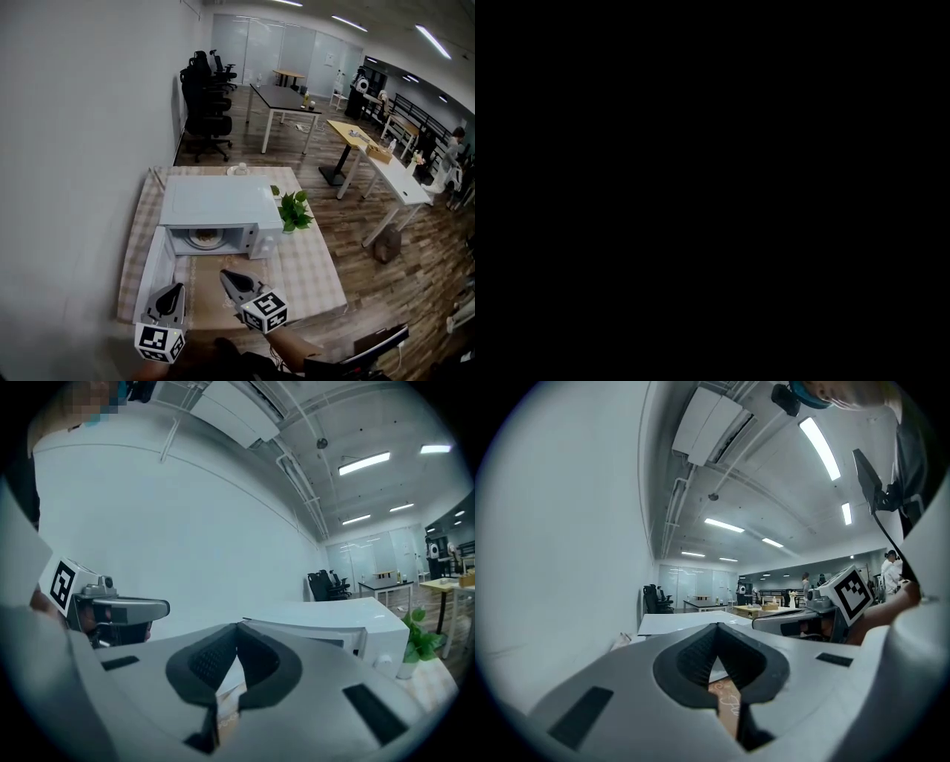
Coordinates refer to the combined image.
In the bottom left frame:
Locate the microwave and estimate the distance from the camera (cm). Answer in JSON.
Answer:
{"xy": [334, 623], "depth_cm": 19.8}

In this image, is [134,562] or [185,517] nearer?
[134,562]

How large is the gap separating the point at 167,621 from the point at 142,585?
211 millimetres

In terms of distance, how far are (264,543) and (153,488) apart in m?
1.079

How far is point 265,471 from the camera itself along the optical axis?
5.832ft

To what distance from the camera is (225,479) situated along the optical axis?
93.5cm

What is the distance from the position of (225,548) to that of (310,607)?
0.640m

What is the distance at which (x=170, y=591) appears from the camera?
512mm

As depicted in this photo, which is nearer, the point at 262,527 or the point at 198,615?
the point at 198,615

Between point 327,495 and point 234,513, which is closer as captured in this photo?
point 234,513

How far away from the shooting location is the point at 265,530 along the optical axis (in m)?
1.236

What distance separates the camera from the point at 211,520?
0.751m

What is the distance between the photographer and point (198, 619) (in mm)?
581

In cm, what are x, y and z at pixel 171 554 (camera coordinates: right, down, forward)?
(-35.0, -8.5, 54.2)

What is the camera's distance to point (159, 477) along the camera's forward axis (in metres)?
0.514

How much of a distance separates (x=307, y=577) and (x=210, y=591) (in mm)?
2145

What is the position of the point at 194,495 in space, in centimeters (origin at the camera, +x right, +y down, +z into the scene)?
(-30.4, -53.4, 68.2)

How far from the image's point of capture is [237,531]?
36.20 inches
